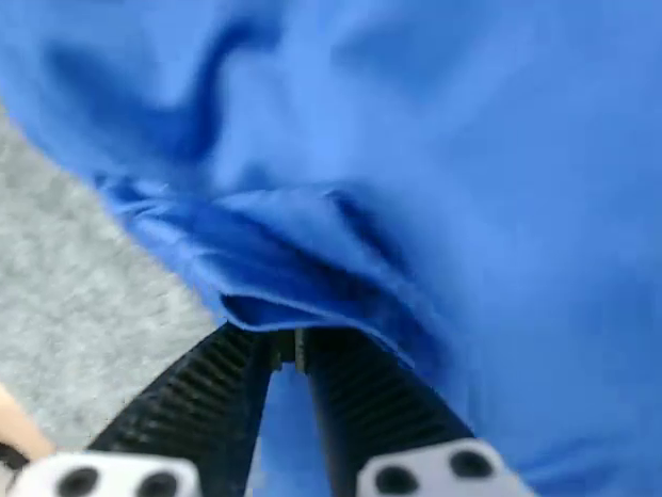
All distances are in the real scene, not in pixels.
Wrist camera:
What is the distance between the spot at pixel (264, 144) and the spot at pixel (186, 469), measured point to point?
About 81mm
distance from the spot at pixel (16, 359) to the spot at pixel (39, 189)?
About 81mm
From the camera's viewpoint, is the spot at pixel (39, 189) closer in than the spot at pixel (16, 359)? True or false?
True
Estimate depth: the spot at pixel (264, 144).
About 127mm
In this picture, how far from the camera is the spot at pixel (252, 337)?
About 115mm
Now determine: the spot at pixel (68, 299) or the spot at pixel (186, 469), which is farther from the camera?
The spot at pixel (68, 299)
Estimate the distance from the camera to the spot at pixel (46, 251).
About 156mm
